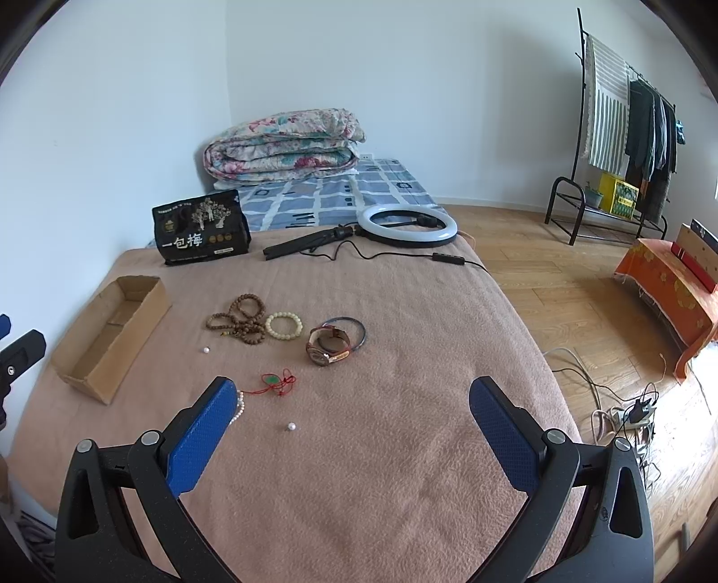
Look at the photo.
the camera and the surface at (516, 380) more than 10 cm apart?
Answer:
Yes.
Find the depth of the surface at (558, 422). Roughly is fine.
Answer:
26 cm.
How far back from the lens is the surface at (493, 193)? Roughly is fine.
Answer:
166 cm.
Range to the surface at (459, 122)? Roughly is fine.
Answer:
137 cm.
